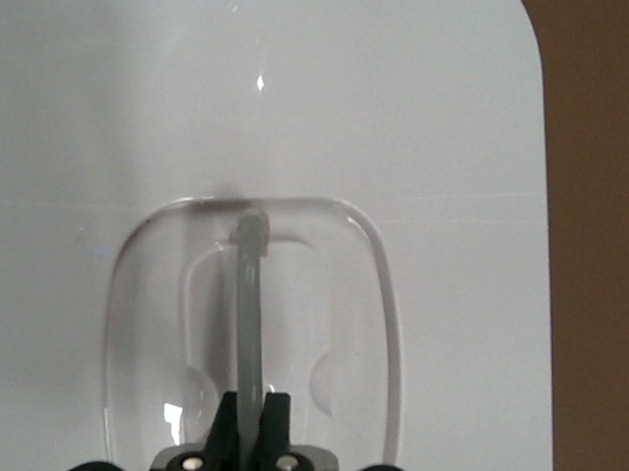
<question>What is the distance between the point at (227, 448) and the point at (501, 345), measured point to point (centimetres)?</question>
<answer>From the point at (227, 448) to the point at (501, 345) it is 11.3 cm.</answer>
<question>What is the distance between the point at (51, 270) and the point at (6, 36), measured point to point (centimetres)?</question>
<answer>From the point at (51, 270) to the point at (6, 36) it is 6.7 cm.</answer>
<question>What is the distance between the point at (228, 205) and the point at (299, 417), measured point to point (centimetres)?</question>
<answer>From the point at (228, 205) to the point at (299, 417) it is 7.3 cm.</answer>
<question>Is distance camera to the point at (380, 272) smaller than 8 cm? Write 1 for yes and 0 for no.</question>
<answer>0</answer>
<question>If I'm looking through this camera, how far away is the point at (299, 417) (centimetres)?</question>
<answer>The point at (299, 417) has a depth from the camera of 17.4 cm.</answer>
